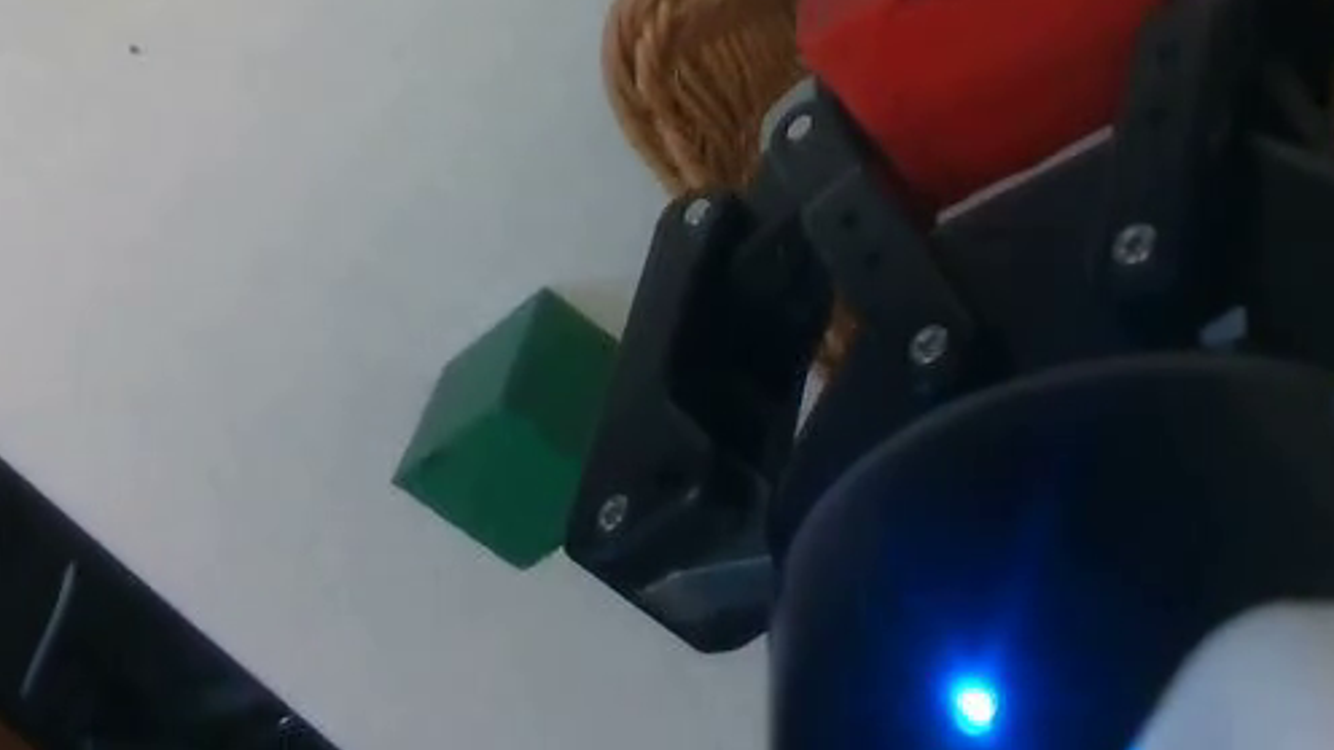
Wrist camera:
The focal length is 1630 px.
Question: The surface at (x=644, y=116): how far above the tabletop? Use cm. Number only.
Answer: 6.4

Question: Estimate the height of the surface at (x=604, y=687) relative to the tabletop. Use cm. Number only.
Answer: 0.0

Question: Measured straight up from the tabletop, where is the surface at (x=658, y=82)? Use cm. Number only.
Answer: 6.4

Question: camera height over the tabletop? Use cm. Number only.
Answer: 35.5

